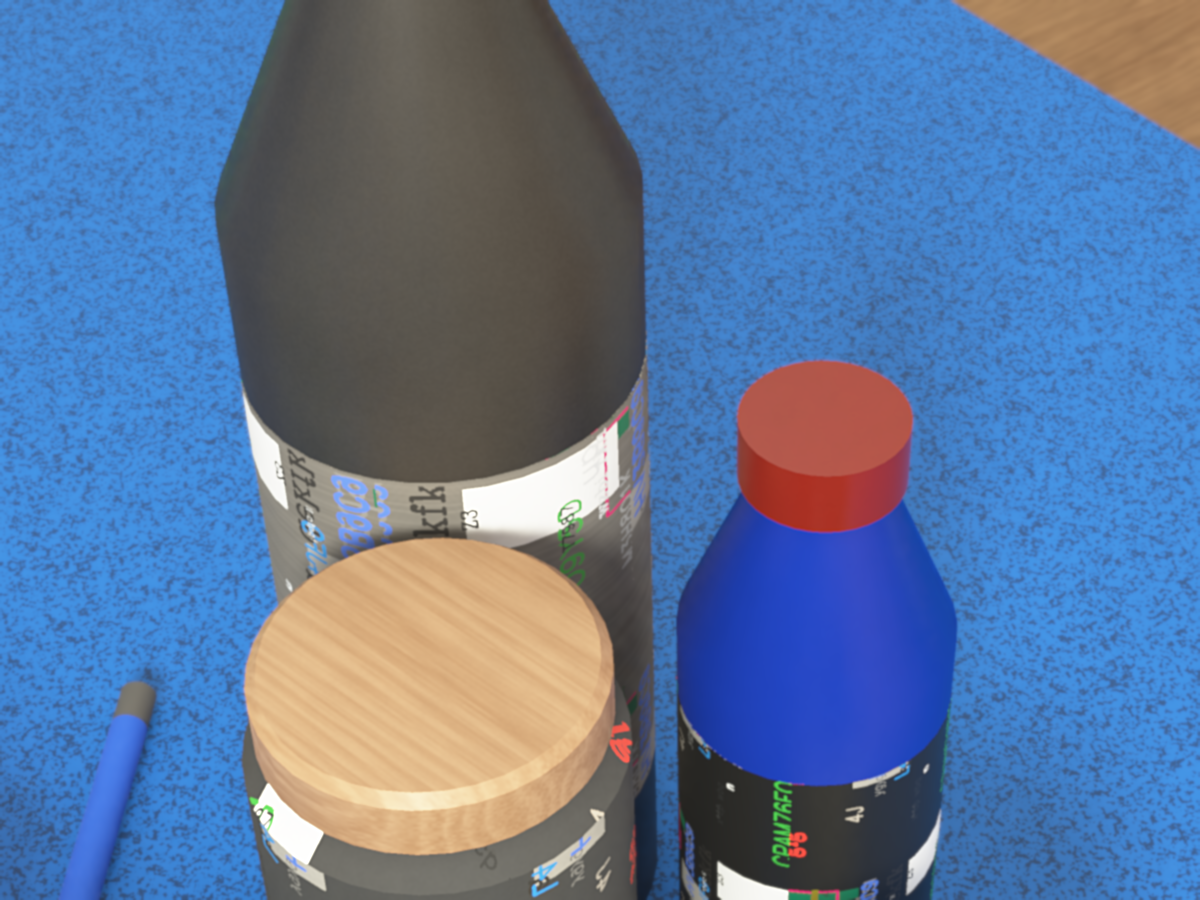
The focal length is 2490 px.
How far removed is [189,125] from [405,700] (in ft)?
1.36

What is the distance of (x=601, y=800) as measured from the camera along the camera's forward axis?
1.363 feet

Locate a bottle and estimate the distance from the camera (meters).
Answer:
(814,657), 0.435 meters

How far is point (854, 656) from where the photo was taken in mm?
435

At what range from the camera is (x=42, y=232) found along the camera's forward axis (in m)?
0.74

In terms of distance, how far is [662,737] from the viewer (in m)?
0.59

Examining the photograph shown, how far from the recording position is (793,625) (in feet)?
1.42

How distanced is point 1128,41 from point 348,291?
156.7 cm

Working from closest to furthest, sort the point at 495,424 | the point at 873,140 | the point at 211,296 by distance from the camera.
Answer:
1. the point at 495,424
2. the point at 211,296
3. the point at 873,140

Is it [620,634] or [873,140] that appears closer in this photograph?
[620,634]

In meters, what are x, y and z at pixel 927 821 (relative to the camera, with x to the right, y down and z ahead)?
(0.062, 0.071, 0.475)

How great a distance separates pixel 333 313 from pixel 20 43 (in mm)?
448

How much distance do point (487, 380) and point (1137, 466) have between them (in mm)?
282

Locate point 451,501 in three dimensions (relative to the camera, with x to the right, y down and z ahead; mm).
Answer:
(-26, 9, 439)

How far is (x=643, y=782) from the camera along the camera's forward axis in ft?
1.73

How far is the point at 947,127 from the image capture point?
77.1 centimetres

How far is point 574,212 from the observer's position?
418 millimetres
